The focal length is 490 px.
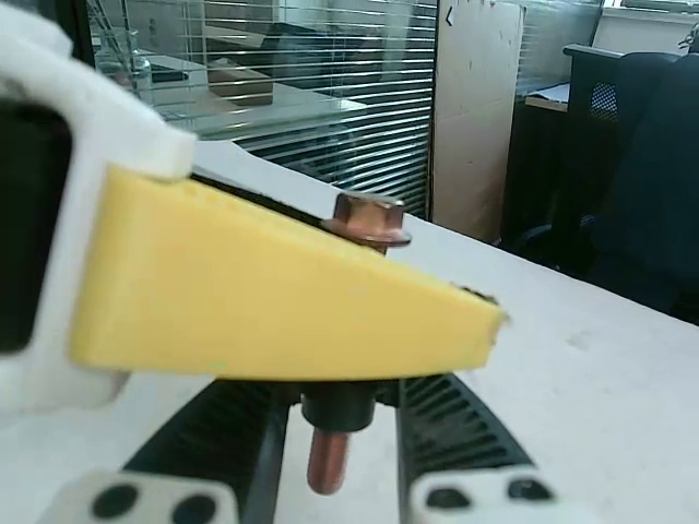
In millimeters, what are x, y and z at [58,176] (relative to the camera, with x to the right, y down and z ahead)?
(-38, -11, 62)

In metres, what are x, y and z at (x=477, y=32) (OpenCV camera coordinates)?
(0.281, -0.554, 1.190)

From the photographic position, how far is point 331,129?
1.03 metres

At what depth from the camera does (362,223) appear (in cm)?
12.0

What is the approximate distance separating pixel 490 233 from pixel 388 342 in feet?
5.14

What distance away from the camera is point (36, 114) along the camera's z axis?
0.06 meters

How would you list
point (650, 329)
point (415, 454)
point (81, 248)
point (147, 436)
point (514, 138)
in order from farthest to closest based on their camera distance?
point (514, 138), point (650, 329), point (147, 436), point (415, 454), point (81, 248)

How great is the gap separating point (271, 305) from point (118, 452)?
0.745 ft

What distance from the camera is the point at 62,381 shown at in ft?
0.21

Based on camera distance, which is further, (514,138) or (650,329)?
(514,138)

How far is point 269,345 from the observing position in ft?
0.26

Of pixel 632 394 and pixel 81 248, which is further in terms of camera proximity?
pixel 632 394

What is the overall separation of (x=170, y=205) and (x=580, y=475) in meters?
0.28

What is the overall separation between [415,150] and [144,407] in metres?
1.04

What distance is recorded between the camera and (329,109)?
39.90 inches

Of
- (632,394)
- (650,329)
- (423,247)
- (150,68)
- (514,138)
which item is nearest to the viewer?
(632,394)

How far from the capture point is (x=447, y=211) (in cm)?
132.5

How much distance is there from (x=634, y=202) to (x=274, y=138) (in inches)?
25.82

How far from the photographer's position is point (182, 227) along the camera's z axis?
0.07 meters

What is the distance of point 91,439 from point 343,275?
0.24 meters

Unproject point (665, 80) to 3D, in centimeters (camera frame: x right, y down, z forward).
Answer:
(27.3, -16.3, 44.2)

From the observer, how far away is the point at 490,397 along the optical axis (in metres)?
0.31

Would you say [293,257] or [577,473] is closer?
[293,257]
